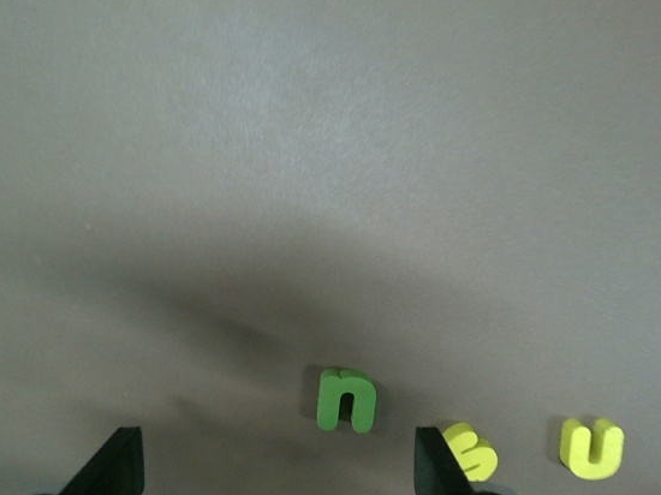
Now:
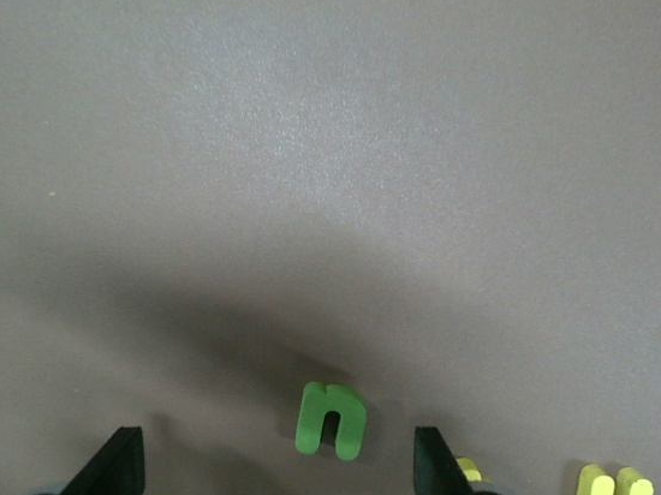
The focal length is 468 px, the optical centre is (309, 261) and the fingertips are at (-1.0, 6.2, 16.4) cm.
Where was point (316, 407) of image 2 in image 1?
[333, 390]
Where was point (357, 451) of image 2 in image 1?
[370, 424]
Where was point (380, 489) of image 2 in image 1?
[392, 455]
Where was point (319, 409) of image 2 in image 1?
[335, 391]
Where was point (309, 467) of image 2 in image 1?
[329, 440]
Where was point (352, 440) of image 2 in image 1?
[366, 416]
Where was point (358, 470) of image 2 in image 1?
[372, 441]
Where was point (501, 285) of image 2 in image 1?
[484, 273]
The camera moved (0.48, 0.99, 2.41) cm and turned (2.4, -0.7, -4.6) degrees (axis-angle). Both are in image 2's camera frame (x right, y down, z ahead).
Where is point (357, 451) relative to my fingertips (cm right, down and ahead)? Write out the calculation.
Match in image 1: (370, 424)
Lens distortion: small
With the camera's turn undone = (370, 424) rotated by (-2.4, 0.7, 4.6) degrees = (363, 451)
Parallax in x = 363 - 357 = 6 px, too small to triangulate
Depth ~ 16.4 cm
Right of the camera = (x - centre x) * depth / focal length = (357 - 309) * 16.4 / 468 = 1.7 cm
Down from the camera = (y - centre y) * depth / focal length = (451 - 261) * 16.4 / 468 = 6.7 cm
Offset = (right, down, depth) - fingertips = (1.7, 6.7, 16.4) - (-1.0, 6.2, 16.4) = (2.7, 0.5, 0.0) cm
Between the fingers? maybe
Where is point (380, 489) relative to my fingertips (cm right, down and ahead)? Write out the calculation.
Match in image 1: (392, 455)
Lens distortion: small
With the camera's turn undone = (392, 455) rotated by (-2.4, 0.7, 4.6) degrees = (383, 485)
Parallax in y = 485 - 489 = -4 px, too small to triangulate
Depth ~ 17.3 cm
Right of the camera = (x - centre x) * depth / focal length = (380 - 309) * 17.3 / 468 = 2.6 cm
Down from the camera = (y - centre y) * depth / focal length = (489 - 261) * 17.3 / 468 = 8.4 cm
Offset = (right, down, depth) - fingertips = (2.6, 8.4, 17.3) - (-1.0, 6.2, 16.4) = (3.6, 2.2, 0.9) cm
Between the fingers? no
